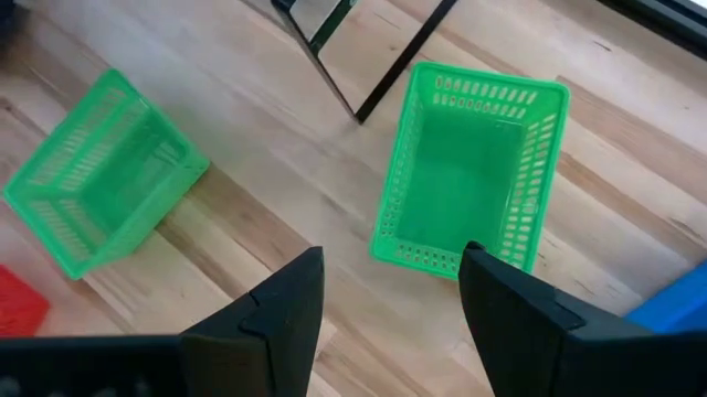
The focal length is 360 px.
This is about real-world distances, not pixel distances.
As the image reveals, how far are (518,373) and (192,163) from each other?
0.317 metres

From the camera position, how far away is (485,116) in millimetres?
311

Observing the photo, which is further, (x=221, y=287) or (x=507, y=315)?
(x=221, y=287)

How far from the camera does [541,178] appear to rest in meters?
0.256

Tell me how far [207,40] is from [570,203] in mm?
380

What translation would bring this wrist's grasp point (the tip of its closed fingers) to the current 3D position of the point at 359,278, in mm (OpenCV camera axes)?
(-12, 52, 212)

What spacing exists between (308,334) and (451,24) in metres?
0.325

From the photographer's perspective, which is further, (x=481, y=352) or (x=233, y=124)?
(x=233, y=124)

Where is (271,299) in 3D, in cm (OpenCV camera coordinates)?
(-1.8, 2.0, 7.0)

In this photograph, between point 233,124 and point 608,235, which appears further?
point 233,124

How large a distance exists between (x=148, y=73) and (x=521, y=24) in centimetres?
37.2

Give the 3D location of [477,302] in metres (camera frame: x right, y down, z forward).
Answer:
(0.030, 0.026, 0.091)

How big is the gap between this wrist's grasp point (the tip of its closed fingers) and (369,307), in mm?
222

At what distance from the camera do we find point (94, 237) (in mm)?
343

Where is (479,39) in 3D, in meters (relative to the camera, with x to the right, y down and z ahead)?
(0.108, -0.145, 0.322)

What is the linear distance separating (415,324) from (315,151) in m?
0.180

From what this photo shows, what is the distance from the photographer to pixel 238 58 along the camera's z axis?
0.358m

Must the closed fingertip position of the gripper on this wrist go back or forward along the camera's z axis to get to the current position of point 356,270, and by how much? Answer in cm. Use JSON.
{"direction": "forward", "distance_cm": 21.3}

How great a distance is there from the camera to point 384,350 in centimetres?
31.2

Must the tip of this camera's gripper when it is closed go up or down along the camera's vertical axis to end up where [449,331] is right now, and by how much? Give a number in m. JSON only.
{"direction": "down", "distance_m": 0.094}

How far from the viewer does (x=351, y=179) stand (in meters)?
0.330

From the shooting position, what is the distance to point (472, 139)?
0.314m

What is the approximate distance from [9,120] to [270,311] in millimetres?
511

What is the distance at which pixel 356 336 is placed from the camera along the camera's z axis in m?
0.317

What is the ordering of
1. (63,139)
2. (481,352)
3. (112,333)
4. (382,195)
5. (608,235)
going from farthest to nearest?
(112,333) > (63,139) > (608,235) > (382,195) > (481,352)

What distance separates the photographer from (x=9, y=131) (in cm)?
39.4

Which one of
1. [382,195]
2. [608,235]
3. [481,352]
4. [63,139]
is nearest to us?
[481,352]
